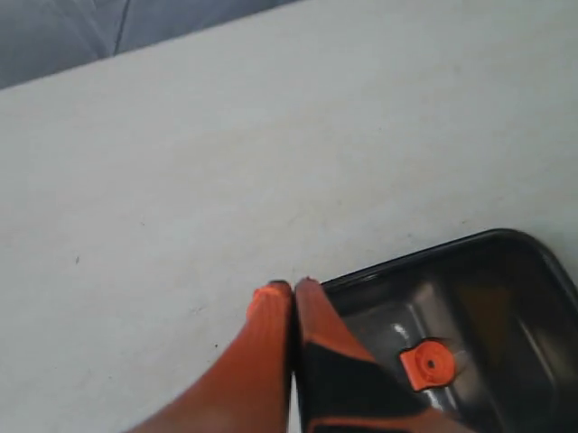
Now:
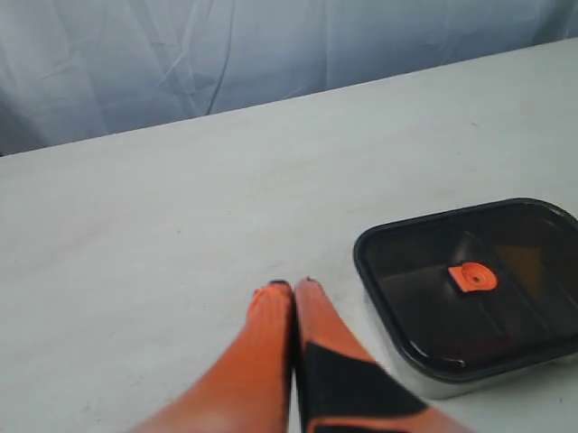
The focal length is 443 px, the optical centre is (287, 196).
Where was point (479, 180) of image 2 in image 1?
[449, 165]
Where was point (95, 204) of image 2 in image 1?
out of view
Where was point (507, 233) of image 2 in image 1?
[474, 270]
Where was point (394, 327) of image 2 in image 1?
out of view
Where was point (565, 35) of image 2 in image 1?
out of view
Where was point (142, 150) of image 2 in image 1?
[25, 117]
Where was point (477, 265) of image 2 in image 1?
[434, 344]
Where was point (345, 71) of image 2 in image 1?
out of view
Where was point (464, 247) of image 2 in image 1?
[422, 291]
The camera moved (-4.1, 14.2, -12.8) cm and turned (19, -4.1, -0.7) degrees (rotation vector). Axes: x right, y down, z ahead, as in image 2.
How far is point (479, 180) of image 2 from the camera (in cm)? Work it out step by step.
Match in image 1: (449, 165)
Lens distortion: small
Corrected for the turn = (449, 165) rotated by (-19, 4.1, 0.7) degrees = (492, 318)
Disparity in y = 318 - 180 = 138 px
Pixels from centre = 318 - 196 = 122 px
Depth = (focal length * move down - pixels from centre * move ahead) / disparity = (443 * 14.2 - 122 * (-12.8)) / 138 = (6290.6 - (-1561.6)) / 138 = 7852.2 / 138 = 56.9 cm
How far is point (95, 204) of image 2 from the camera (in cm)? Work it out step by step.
Match in image 1: out of view, so can't triangulate
Estimated depth ≈ 54.6 cm
